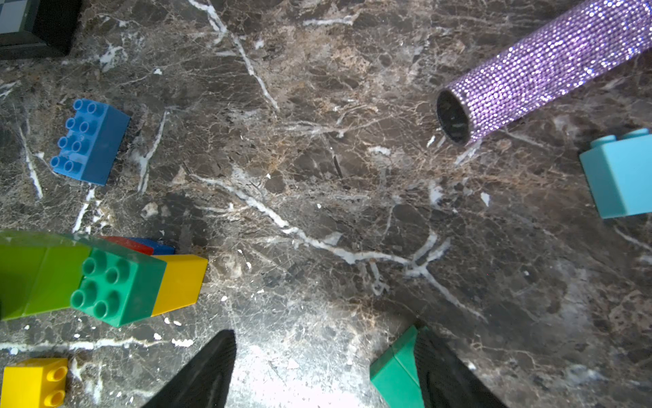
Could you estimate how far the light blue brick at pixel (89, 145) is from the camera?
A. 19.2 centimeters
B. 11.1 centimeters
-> A
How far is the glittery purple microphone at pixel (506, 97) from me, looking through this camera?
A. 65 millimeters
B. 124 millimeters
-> B
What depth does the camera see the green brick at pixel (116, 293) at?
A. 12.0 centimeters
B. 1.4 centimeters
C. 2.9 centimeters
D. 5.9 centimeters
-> A
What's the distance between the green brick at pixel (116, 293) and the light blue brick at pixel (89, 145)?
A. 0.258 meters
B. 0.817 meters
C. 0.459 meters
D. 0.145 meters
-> D
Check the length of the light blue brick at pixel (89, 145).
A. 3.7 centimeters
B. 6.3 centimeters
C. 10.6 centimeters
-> B
